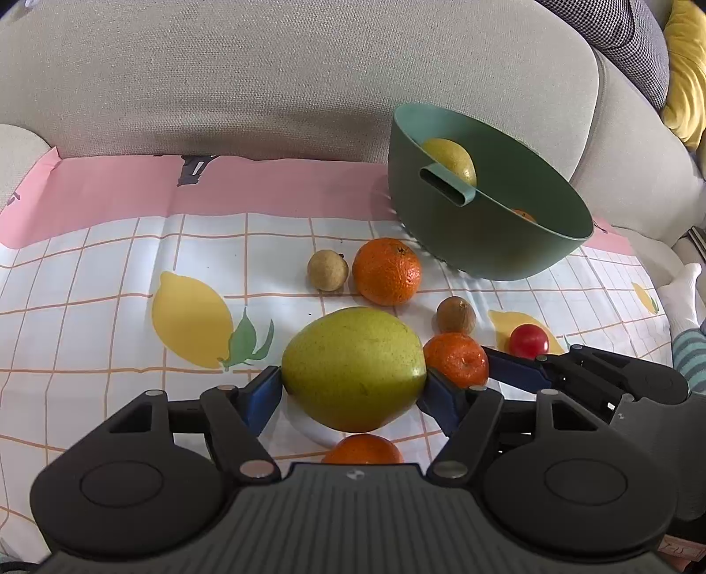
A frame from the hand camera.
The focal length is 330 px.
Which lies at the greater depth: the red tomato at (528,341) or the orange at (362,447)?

The red tomato.

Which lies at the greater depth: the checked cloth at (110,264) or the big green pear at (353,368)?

The checked cloth.

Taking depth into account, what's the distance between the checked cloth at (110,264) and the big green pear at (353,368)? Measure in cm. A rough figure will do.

Approx. 18 cm.

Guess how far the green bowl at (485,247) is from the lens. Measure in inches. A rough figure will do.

Approx. 8 in.

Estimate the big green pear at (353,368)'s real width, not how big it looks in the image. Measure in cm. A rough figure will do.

Approx. 6 cm.

